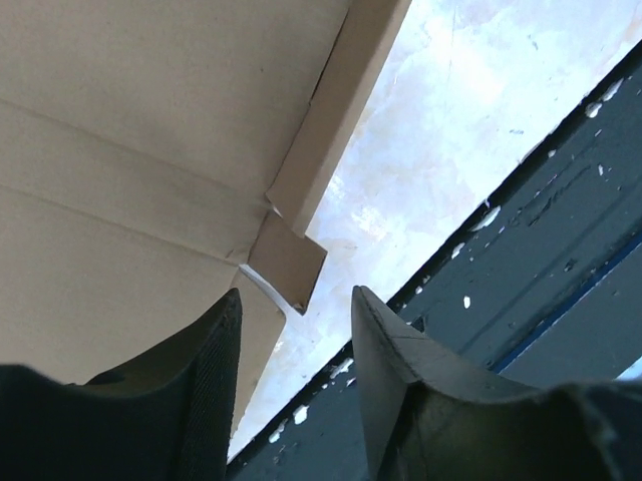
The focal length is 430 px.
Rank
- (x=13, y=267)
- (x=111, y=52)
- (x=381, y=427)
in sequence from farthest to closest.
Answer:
(x=13, y=267), (x=111, y=52), (x=381, y=427)

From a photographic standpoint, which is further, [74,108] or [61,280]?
[61,280]

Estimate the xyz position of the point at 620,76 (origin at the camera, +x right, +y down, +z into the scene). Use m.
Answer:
(0.118, -0.065, 0.175)

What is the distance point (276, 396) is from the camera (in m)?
0.206

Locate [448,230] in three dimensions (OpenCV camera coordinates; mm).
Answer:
(54, -4, 188)

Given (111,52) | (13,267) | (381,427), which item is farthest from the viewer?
(13,267)

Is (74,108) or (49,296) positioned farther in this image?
(49,296)

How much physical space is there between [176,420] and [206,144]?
113mm

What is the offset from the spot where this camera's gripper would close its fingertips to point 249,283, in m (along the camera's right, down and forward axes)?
(-0.023, -0.001, 0.034)

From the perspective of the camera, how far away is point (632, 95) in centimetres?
17.7

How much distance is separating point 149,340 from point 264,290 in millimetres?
55

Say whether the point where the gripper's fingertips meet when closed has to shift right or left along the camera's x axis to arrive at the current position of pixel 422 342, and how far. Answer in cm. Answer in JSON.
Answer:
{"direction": "right", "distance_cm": 3.0}

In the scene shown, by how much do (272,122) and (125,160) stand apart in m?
0.056

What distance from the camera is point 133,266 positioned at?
0.566 ft

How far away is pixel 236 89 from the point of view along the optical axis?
155mm

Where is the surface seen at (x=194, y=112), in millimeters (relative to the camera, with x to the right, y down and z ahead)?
(-46, -47, 156)

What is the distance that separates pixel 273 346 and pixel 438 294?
78 mm

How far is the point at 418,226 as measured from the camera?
18.6cm

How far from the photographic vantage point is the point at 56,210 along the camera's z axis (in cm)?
16.0

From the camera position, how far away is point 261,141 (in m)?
0.163

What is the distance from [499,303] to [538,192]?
0.172 ft

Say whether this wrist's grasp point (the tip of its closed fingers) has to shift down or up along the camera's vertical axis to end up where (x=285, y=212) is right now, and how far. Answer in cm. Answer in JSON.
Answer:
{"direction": "up", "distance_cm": 3.0}

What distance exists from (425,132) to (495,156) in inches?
1.26

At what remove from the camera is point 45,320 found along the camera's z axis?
17.5 centimetres

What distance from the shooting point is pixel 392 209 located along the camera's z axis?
0.181 meters

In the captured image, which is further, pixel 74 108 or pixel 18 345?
pixel 18 345

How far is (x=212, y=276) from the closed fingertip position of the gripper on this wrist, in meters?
0.049
